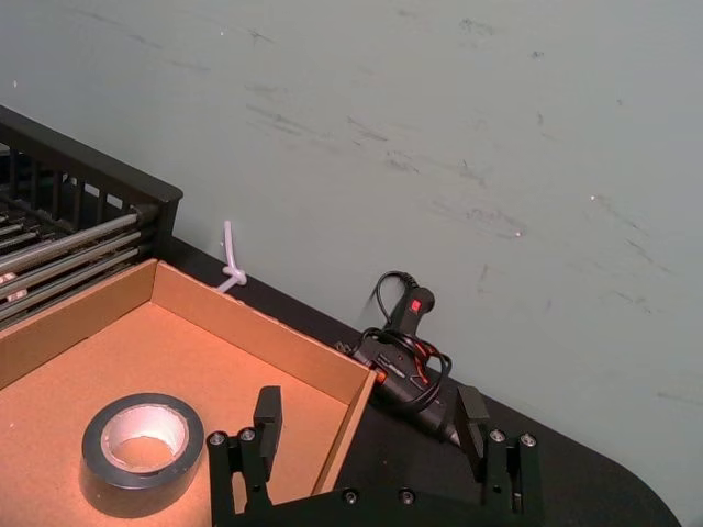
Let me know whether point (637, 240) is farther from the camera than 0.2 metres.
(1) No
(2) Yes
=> 2
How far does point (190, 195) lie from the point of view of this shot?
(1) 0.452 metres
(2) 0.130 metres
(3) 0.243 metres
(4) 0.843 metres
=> 1
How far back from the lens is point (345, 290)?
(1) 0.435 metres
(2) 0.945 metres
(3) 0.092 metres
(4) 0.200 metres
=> 1
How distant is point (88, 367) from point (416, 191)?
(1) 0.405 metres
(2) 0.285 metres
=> 2
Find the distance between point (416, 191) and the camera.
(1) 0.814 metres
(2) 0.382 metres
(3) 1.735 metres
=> 2
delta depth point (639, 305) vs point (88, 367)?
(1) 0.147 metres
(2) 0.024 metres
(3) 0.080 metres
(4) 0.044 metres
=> 3
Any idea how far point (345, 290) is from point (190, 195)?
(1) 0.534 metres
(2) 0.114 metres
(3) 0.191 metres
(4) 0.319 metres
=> 3
